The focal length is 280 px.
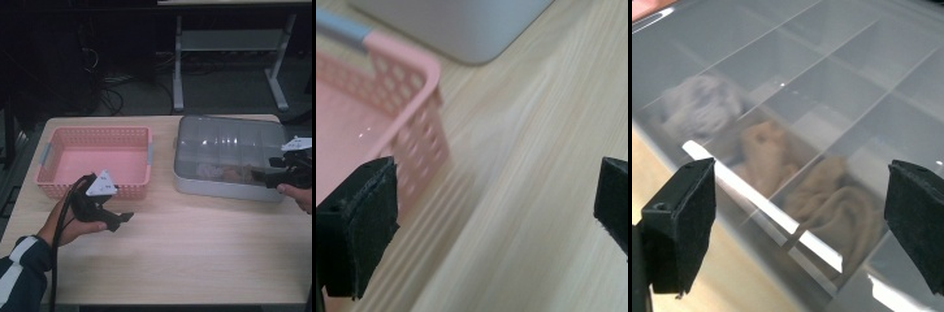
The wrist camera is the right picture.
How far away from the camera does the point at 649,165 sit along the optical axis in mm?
244

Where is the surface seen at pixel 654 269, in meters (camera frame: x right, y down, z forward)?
(-0.033, 0.028, 0.068)

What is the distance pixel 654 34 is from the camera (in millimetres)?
234

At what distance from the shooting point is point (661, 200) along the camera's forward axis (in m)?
0.070

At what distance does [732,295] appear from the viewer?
0.188m

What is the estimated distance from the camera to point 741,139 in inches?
7.76

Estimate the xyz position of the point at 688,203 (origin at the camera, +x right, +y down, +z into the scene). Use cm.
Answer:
(-2.6, 1.2, 7.3)

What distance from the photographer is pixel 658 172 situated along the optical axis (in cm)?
24.0

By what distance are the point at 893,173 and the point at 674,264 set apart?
0.071 m

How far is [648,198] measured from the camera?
0.226 metres

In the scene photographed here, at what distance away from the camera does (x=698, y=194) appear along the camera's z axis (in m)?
0.080

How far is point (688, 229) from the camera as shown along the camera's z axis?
7.3cm

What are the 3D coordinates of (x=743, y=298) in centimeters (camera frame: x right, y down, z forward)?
(-3.0, 9.5, 18.7)
